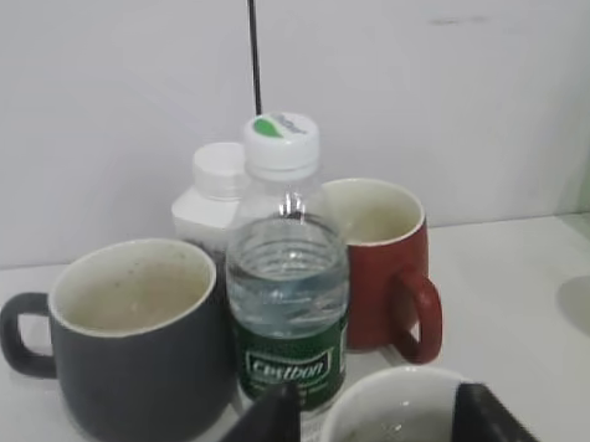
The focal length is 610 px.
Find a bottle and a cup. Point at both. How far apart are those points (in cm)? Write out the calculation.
Bottle: at (288, 268), depth ≈ 27.5 cm
Cup: at (142, 364), depth ≈ 28.4 cm
Gap in the image plane ≈ 8.2 cm
Depth gap = 28.4 - 27.5 = 0.9 cm
Straight-line distance = √(gap in the image plane² + depth gap²) = √(8.2² + 0.9²) = 8.2 cm
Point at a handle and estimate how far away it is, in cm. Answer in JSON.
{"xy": [26, 361], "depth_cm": 33.6}
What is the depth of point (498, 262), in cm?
47.2
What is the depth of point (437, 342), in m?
0.35
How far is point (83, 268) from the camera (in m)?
0.32
